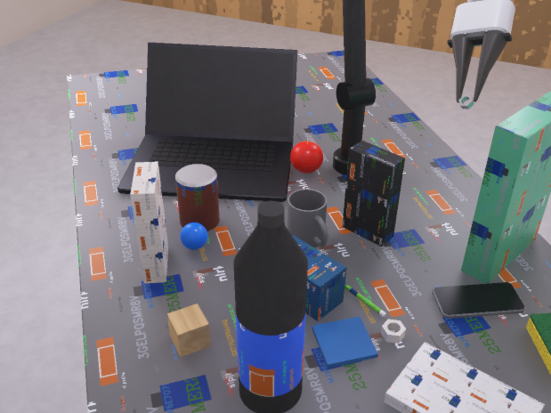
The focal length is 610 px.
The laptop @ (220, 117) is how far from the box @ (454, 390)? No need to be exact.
33 in

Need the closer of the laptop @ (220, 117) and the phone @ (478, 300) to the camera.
the phone

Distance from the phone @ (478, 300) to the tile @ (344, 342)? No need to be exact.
10 in

